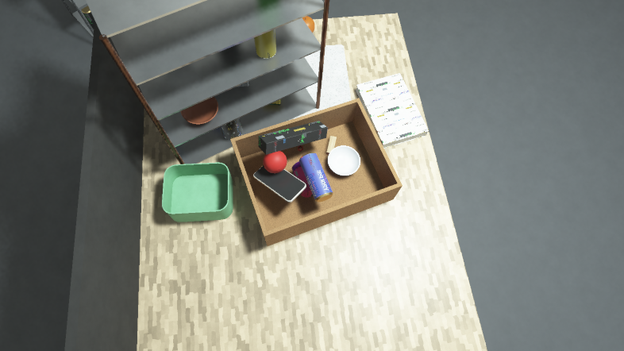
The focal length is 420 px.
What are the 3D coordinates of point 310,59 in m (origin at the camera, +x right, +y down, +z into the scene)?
(-0.003, -0.401, 1.437)

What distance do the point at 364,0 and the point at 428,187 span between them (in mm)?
1516

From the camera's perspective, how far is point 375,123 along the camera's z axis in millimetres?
1314

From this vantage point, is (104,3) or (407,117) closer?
(104,3)

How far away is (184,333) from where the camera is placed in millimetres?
1099

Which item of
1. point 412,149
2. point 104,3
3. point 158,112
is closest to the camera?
point 104,3

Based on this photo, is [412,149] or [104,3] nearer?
[104,3]

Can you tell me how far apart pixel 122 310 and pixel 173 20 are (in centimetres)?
69.5

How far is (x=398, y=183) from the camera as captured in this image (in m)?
1.148

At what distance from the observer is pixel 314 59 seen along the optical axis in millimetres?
1438

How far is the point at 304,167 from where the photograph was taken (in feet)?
3.807

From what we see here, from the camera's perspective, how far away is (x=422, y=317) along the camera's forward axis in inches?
44.59

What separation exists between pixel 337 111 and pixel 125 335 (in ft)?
2.680

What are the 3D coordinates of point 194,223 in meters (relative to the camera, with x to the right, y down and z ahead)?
(-0.338, 0.139, 1.209)

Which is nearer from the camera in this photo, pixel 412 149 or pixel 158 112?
pixel 158 112

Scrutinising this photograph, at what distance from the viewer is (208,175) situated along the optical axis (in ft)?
4.145

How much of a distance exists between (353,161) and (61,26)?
6.257ft

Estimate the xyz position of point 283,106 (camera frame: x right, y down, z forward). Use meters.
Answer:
(-0.091, -0.225, 1.357)

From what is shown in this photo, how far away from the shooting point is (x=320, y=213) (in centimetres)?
110.8

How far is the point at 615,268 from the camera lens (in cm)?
183.9

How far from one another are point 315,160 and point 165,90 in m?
0.428

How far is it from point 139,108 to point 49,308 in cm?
99.9

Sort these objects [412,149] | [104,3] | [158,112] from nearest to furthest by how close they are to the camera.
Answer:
[104,3]
[158,112]
[412,149]
